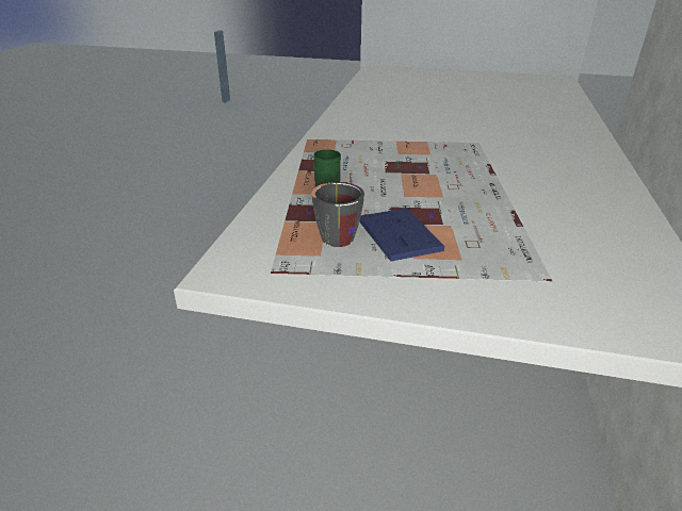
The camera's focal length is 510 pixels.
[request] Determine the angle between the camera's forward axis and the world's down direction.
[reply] 57 deg.
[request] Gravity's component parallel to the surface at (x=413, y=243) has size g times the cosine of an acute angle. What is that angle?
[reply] 90 deg.
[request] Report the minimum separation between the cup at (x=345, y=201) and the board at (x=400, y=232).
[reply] 19 mm.
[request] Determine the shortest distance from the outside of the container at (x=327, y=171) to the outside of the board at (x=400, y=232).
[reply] 78 mm.
